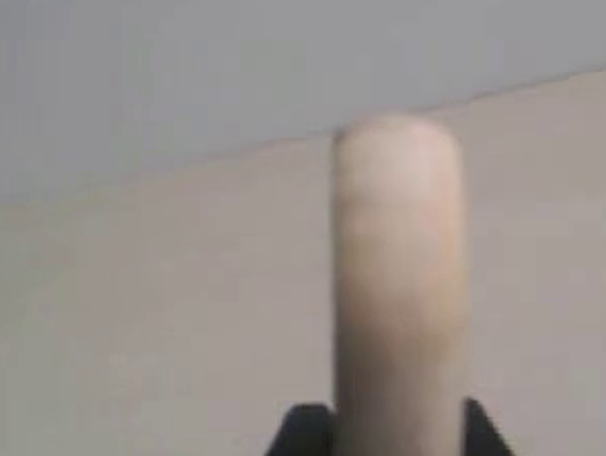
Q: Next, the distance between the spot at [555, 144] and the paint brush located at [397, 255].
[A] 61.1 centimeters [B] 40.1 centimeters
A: [B]
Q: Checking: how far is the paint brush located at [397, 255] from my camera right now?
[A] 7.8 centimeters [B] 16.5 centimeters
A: [A]
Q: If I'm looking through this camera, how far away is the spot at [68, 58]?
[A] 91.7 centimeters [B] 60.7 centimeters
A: [B]
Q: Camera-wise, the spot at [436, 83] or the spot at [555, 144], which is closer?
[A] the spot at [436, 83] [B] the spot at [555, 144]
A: [B]
